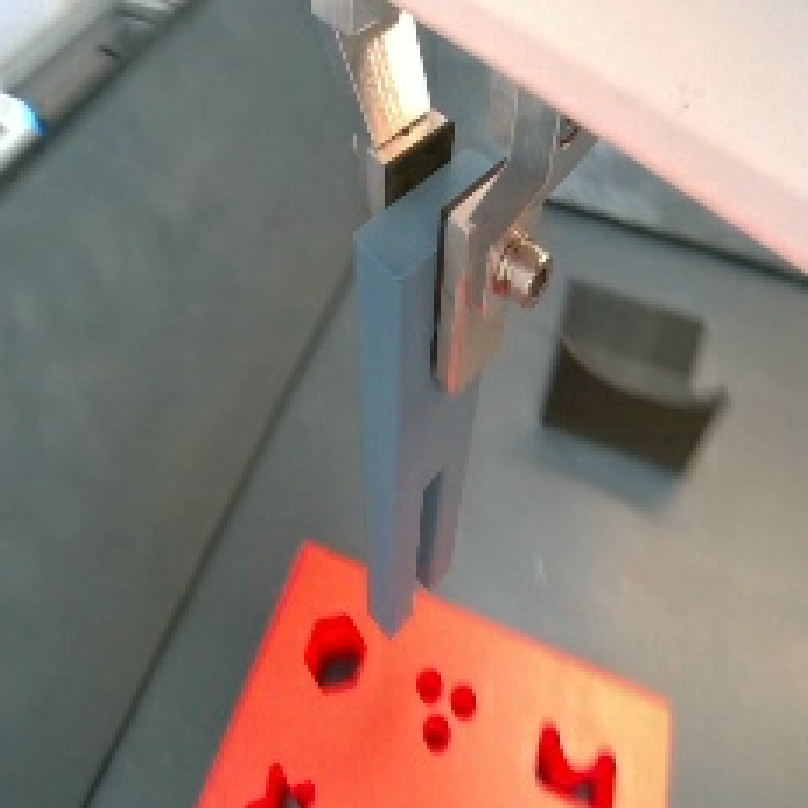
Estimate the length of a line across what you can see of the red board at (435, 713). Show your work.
Real size ≈ 24.2 cm
Opposite edges: (236, 713), (666, 713)
Size in pixels = 666 - 236 = 430 px
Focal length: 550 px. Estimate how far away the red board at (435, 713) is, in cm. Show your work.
Distance from the camera = focal length * real size / size in pixels = 550 * 24.2 / 430 = 31.0 cm
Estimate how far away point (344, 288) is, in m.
0.537
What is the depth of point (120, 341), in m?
0.376
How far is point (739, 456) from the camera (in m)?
0.448
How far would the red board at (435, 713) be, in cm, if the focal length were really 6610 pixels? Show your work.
Distance from the camera = focal length * real size / size in pixels = 6610 * 24.2 / 430 = 372.0 cm
